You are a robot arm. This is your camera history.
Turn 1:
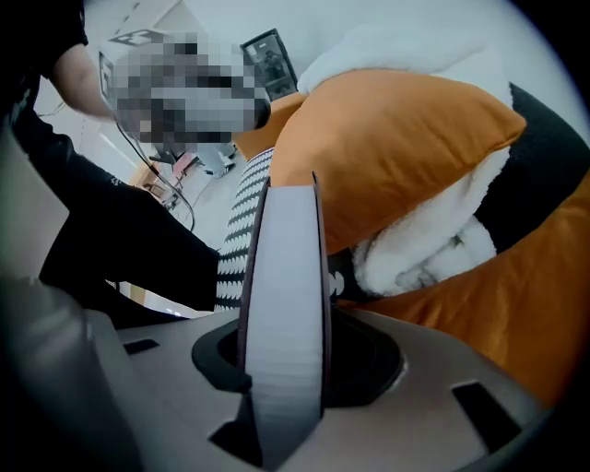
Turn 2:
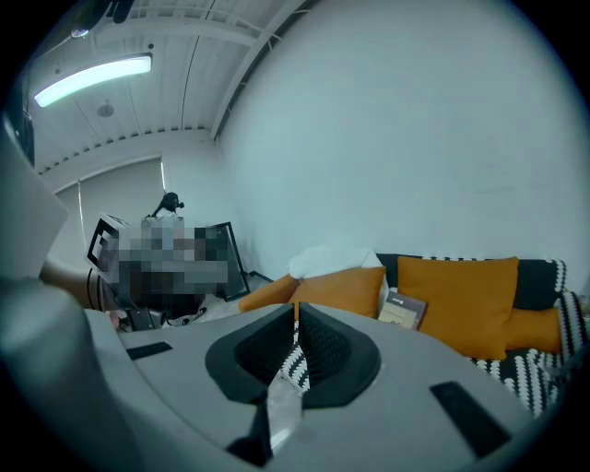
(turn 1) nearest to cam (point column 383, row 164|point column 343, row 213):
point column 383, row 164
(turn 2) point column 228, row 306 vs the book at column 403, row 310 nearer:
the book at column 403, row 310
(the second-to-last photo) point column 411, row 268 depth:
15 centimetres
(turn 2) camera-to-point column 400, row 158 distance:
52 centimetres
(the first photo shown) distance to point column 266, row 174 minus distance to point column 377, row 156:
36 centimetres
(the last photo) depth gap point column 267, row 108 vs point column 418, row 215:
53 centimetres
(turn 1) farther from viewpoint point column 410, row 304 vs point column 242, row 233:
point column 242, row 233
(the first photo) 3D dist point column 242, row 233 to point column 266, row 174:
23 centimetres
